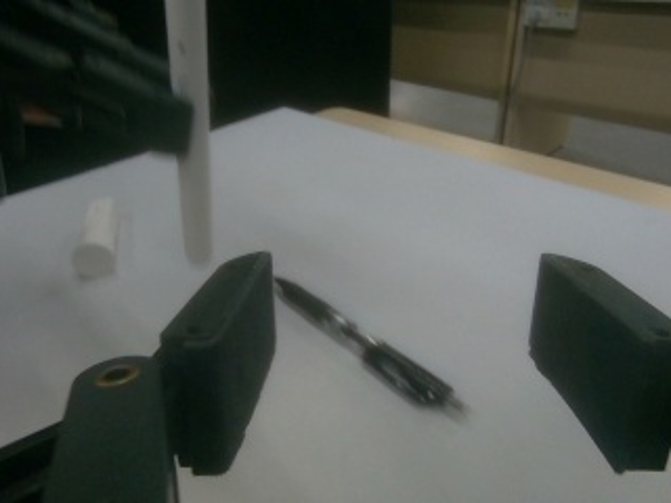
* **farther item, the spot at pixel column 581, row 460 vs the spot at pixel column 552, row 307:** spot at pixel column 581, row 460
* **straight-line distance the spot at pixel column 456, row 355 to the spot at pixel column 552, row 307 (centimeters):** 16.2
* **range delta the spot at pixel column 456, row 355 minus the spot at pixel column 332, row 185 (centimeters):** -17.9
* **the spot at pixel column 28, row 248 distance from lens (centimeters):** 36.7
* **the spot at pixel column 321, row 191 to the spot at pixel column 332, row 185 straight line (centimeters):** 1.5
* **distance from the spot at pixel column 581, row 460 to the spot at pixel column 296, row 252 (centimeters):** 21.8
